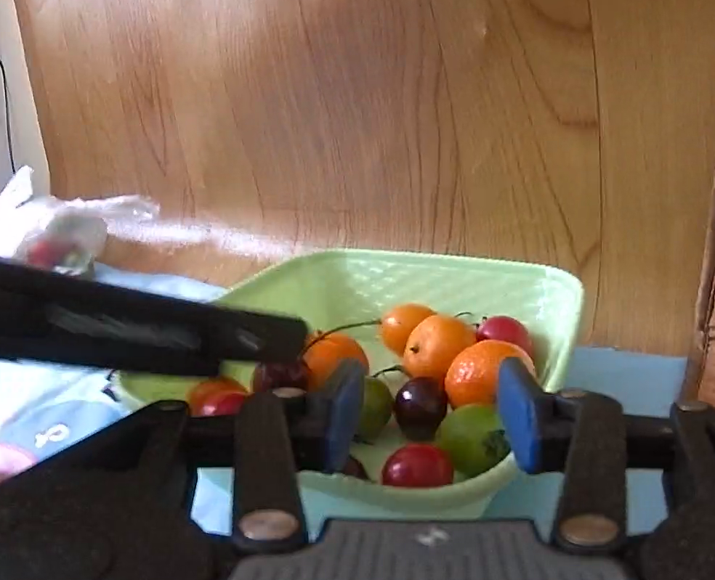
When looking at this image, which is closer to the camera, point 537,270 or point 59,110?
point 537,270

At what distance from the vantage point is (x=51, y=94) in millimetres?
566

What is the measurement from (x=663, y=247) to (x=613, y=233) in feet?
0.104

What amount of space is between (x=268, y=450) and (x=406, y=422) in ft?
0.504

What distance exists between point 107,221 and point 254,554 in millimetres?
498

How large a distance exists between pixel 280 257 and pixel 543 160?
0.224m

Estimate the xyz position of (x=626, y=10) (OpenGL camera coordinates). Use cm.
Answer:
(13.4, 14.2, -22.4)

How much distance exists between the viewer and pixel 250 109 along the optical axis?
0.391m

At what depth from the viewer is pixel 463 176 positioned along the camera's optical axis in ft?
1.083

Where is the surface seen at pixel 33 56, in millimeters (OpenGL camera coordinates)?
(-430, 284, -561)

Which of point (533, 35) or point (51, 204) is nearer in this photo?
point (533, 35)

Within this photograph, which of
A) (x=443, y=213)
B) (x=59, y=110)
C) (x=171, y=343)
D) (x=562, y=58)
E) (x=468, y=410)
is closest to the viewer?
(x=171, y=343)

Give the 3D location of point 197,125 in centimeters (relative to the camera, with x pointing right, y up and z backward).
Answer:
(-14.0, 13.8, -43.7)

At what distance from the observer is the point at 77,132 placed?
1.859ft

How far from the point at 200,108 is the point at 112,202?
0.419 ft

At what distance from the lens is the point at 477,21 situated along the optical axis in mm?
269

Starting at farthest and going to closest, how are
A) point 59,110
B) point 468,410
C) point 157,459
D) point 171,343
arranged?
1. point 59,110
2. point 468,410
3. point 171,343
4. point 157,459

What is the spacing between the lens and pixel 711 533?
0.048m

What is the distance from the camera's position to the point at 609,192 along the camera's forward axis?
0.283 meters

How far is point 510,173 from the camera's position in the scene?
12.30 inches

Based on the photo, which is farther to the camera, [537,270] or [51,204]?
[51,204]

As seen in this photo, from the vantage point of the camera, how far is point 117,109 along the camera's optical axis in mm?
500
